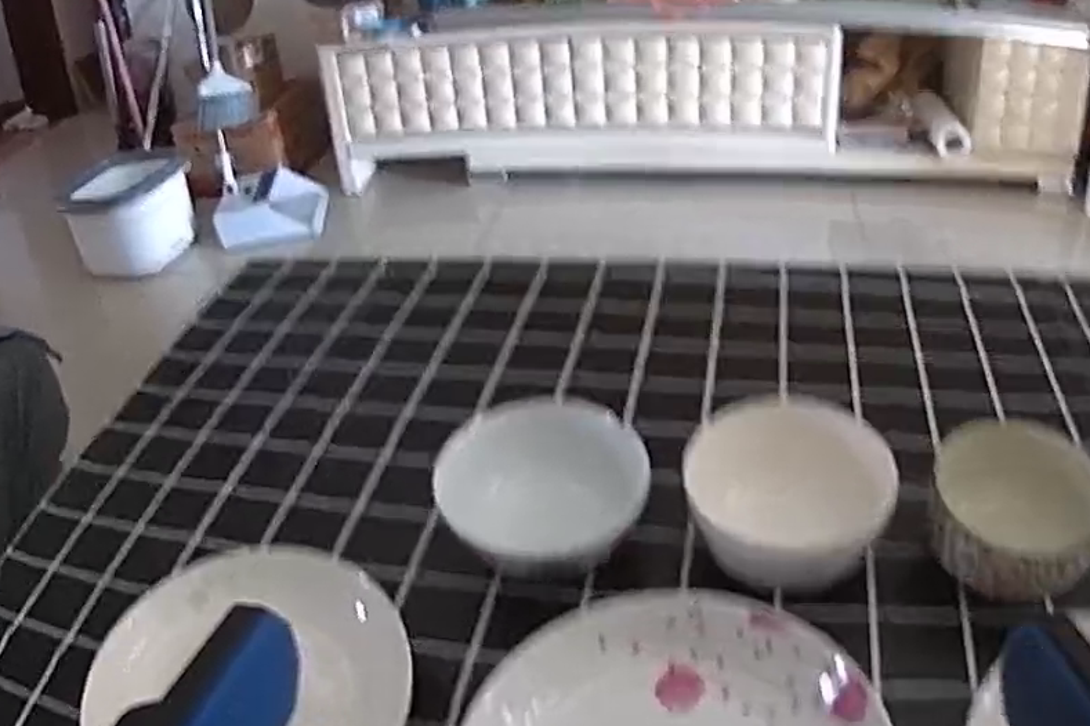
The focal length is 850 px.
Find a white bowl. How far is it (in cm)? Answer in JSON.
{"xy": [786, 483], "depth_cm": 46.8}
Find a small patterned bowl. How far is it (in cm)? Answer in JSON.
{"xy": [1017, 503], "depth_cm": 44.9}
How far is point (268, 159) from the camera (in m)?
1.86
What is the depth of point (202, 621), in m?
0.40
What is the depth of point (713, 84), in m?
1.74
